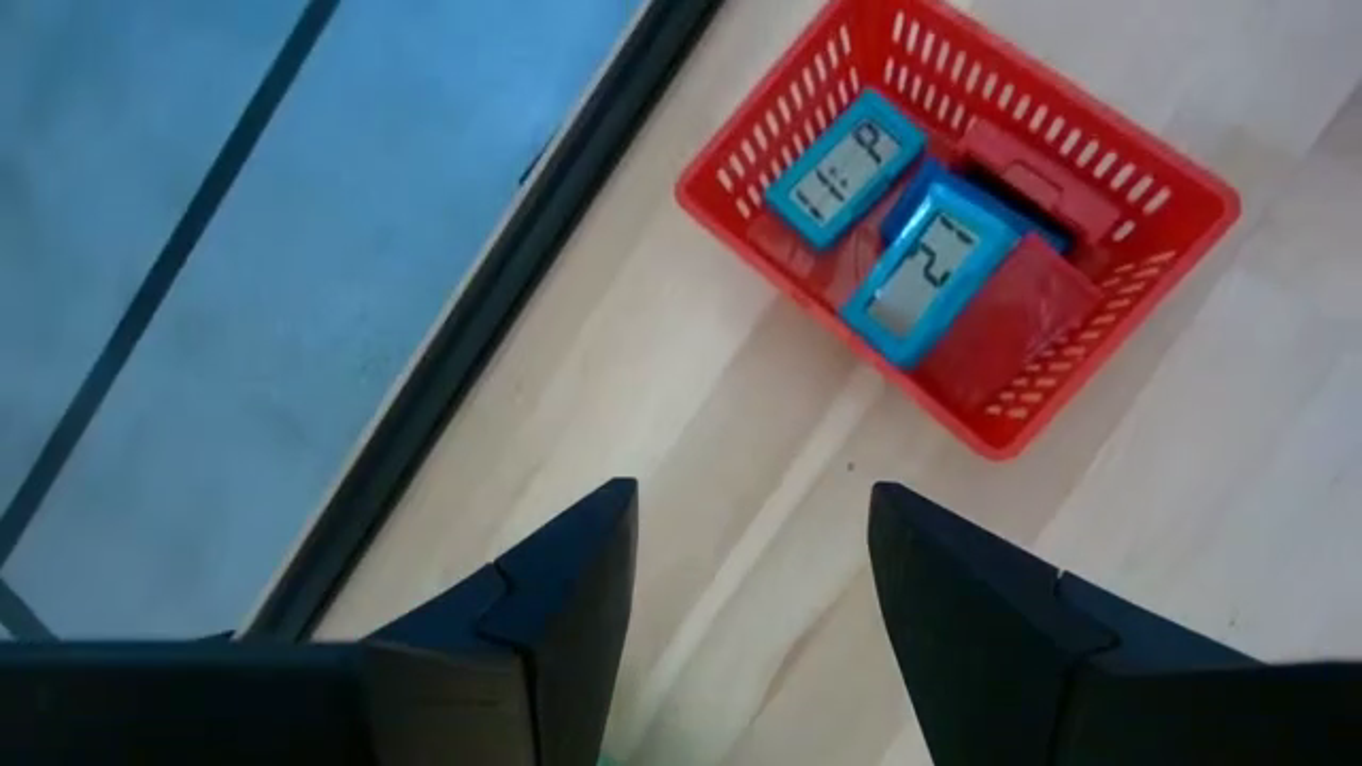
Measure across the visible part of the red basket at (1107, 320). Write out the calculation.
Physical size ~ 15.2 cm
Opposite edges: (785, 55), (1125, 338)
Size in the image = sqrt((1125 - 785)**2 + (338 - 55)**2) = 442 px
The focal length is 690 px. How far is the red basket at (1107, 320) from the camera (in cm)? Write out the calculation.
Depth = focal length * physical size / size in the image = 690 * 15.2 / 442 = 23.7 cm
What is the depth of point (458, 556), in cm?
32.5
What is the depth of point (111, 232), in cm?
153.8
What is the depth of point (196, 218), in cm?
148.1
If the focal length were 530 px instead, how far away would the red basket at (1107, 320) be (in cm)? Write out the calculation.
Depth = focal length * physical size / size in the image = 530 * 15.2 / 442 = 18.2 cm
